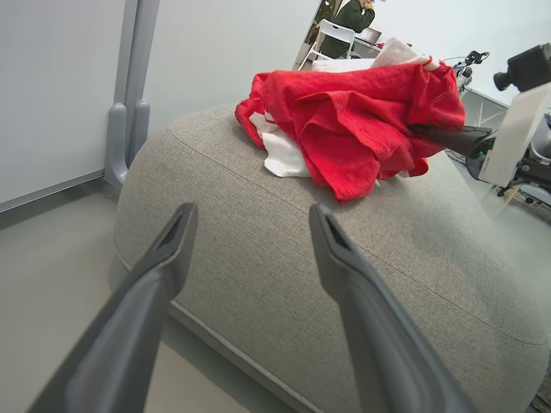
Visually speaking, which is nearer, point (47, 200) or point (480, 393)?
point (480, 393)

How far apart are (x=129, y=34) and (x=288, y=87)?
1.319ft

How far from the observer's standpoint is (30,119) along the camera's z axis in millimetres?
401

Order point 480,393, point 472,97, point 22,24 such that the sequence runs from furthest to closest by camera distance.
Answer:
point 472,97 → point 22,24 → point 480,393

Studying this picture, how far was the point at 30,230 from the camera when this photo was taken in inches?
19.33

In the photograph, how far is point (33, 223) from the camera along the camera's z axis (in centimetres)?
50.4

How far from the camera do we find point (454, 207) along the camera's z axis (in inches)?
16.75

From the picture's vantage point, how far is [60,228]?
0.524 metres

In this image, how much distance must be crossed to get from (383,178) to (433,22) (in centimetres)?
391.0

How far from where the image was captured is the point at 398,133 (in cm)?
31.7

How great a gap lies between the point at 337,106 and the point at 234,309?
0.849 feet

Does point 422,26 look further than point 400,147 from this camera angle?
Yes

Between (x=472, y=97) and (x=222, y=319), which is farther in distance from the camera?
(x=472, y=97)

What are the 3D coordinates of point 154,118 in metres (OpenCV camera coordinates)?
(-0.307, -0.226, 0.679)

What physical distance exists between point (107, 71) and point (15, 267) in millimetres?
390

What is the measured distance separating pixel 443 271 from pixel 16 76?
1.989 ft

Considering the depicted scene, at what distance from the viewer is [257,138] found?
34.1 centimetres

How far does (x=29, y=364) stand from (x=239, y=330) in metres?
0.297

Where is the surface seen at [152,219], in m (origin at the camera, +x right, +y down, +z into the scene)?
(-0.155, 0.017, 0.344)

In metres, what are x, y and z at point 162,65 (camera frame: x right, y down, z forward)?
(-0.255, -0.324, 0.603)

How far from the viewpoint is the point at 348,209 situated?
321 mm

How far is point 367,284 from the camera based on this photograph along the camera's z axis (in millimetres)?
75

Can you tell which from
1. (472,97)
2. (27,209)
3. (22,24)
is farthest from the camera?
(472,97)
